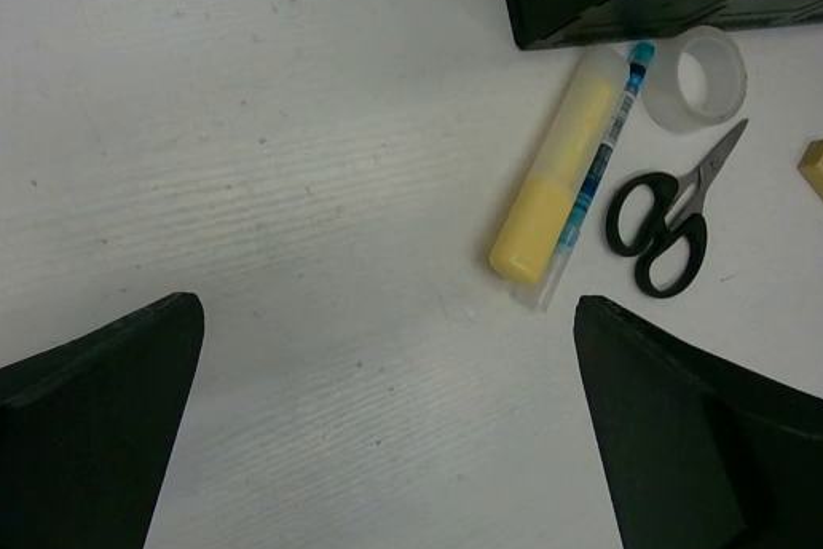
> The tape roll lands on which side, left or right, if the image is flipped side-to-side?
Left.
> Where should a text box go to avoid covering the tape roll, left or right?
Left.
